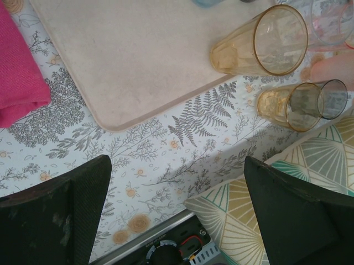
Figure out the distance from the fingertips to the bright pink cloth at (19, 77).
25.9 centimeters.

